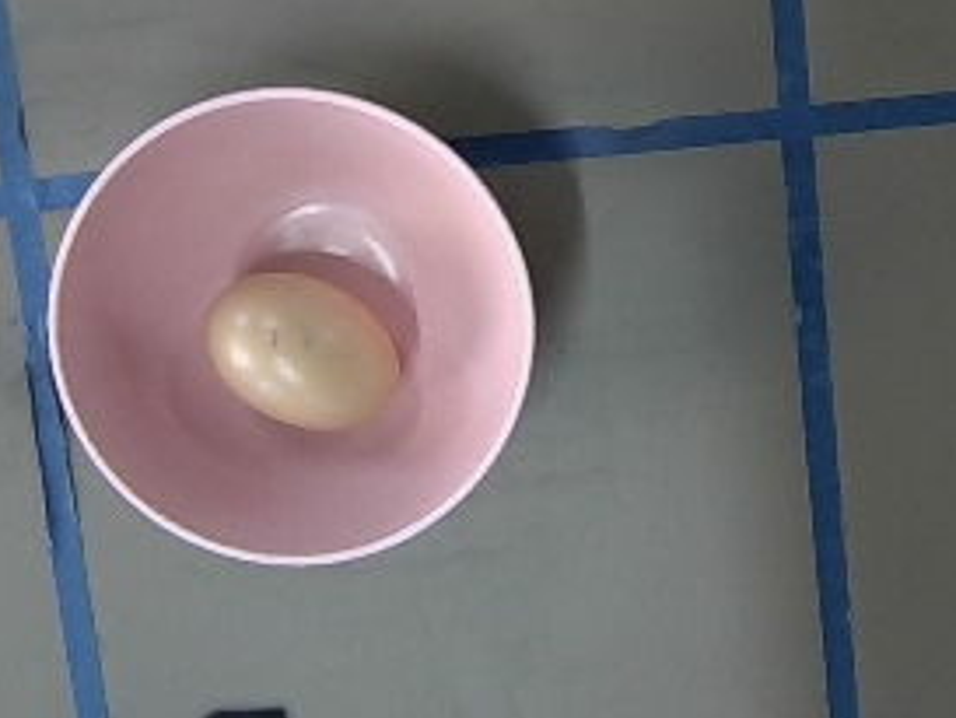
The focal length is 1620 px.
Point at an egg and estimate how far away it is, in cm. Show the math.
Pixel: (295, 341)
Opposite edges: (213, 306), (392, 395)
Size in the image = sqrt((392 - 213)^2 + (395 - 306)^2) = 200 px
Real size: about 5.8 cm
Depth = focal length * real size / size in the image = 1620 * 5.8 / 200 = 47.0 cm
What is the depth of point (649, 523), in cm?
51.5
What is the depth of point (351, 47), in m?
0.496
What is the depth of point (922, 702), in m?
0.522
